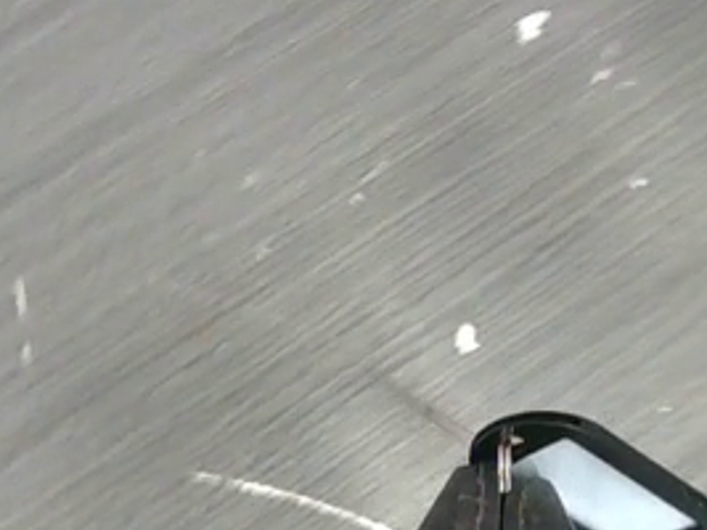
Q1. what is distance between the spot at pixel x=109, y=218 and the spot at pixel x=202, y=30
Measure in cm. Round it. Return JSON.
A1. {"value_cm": 7}

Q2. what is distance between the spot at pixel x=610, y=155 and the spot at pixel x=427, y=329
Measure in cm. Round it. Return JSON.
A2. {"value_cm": 9}

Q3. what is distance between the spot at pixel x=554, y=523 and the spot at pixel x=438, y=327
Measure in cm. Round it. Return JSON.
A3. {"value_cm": 23}

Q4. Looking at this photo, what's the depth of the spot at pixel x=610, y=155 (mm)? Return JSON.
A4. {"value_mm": 347}

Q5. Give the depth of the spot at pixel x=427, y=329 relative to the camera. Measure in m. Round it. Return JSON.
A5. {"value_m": 0.34}

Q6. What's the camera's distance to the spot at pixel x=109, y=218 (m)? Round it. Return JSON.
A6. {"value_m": 0.34}

